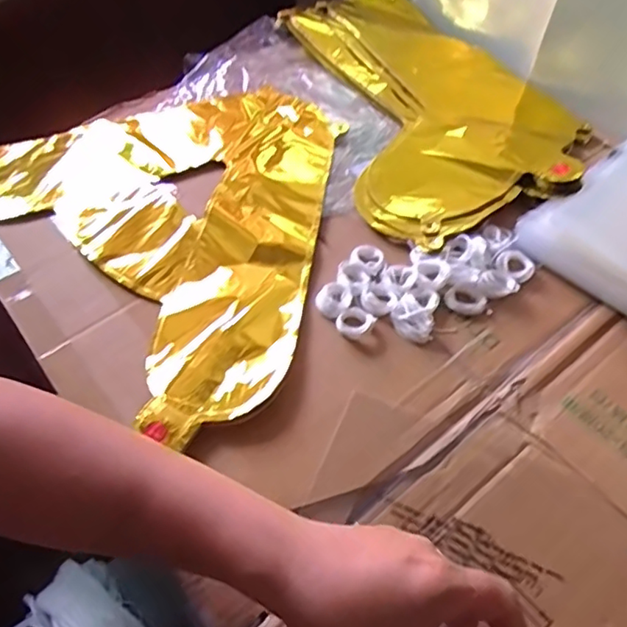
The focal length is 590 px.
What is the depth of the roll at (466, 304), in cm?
46.5
